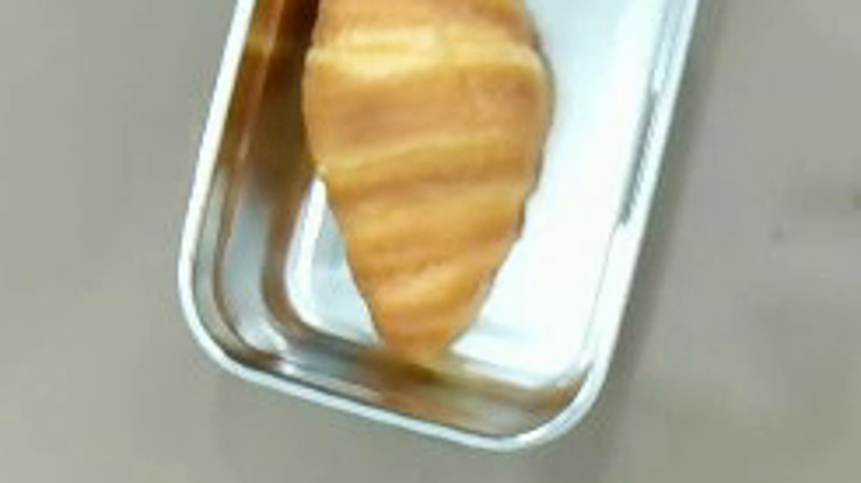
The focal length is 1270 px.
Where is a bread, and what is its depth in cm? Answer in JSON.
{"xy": [428, 78], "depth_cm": 35.0}
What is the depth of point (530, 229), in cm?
38.6
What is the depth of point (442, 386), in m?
0.38
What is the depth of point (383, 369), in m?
0.39
